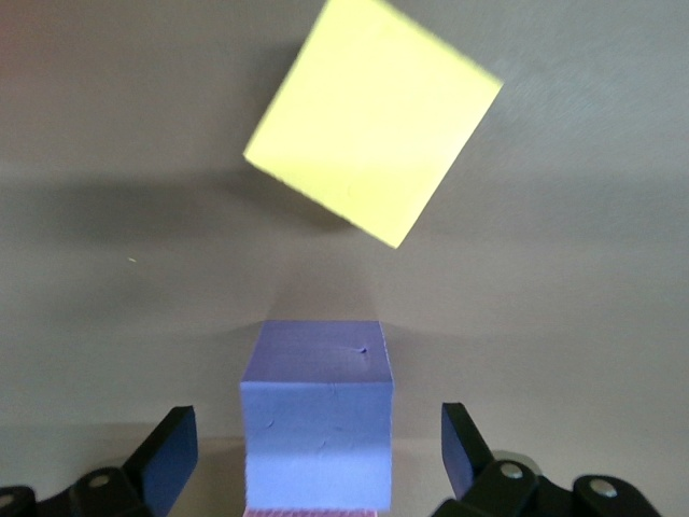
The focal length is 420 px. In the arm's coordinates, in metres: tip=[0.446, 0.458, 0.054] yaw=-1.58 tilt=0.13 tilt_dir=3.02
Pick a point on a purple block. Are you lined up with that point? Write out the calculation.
Purple block: pixel (319, 404)
Going straight down, the gripper lands at: (319, 411)
Error right in the image ≈ 0.000 m
Error up in the image ≈ 0.005 m
Image right, in the arm's axes = (cos(yaw), sin(yaw)) = (cos(-1.58), sin(-1.58)) = (-0.009, -1.000)
Image up, in the arm's axes = (-sin(yaw), cos(yaw)) = (1.000, -0.009)
Move = error right * image right + error up * image up = 0.000 * (-0.009, -1.000) + 0.005 * (1.000, -0.009) = (0.005, 0.000) m
Goal = tip + move = (0.446, 0.458) + (0.005, 0.000) = (0.451, 0.458) m
Distance to move = sqrt(0.005^2 + 0.000^2) = 0.005 m
Lined up (within 0.02 m)? 0.005 < 0.02, so yes
